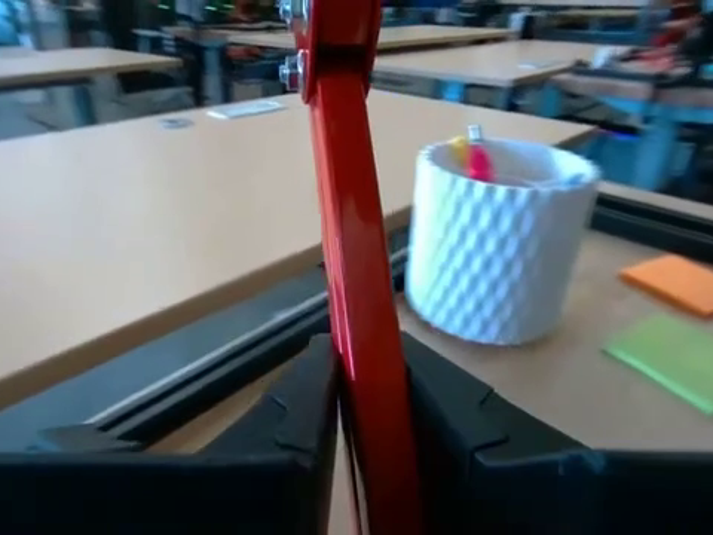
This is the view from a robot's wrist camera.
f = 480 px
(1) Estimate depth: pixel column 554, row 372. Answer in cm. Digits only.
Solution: 32.7
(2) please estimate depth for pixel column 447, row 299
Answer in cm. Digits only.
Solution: 34.6
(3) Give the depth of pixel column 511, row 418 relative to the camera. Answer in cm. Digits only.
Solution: 6.8
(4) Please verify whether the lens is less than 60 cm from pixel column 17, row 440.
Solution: yep
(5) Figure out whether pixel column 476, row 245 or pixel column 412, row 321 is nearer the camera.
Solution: pixel column 476, row 245
